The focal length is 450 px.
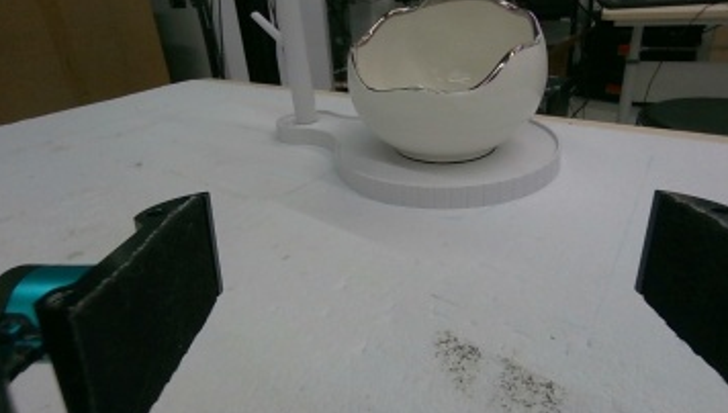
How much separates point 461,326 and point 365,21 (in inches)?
119.29

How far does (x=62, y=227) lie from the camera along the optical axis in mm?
293

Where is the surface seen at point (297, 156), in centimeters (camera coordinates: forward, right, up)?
(36.8, -5.5, 4.2)

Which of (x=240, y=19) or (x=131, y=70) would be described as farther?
(x=131, y=70)

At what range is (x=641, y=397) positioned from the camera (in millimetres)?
145

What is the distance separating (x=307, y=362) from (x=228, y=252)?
0.323 ft

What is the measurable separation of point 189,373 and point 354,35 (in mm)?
3080

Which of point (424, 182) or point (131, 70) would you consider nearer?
point (424, 182)

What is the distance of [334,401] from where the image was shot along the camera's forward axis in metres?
0.16

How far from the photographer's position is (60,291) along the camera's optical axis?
0.06 metres

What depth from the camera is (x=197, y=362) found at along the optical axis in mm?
180

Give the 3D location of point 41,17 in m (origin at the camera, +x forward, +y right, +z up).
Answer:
(1.569, -1.133, 0.667)

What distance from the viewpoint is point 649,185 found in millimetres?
276

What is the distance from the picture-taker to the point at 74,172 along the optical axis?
0.38 metres

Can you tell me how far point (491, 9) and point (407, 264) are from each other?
7.73 inches

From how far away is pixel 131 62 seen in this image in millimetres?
1797
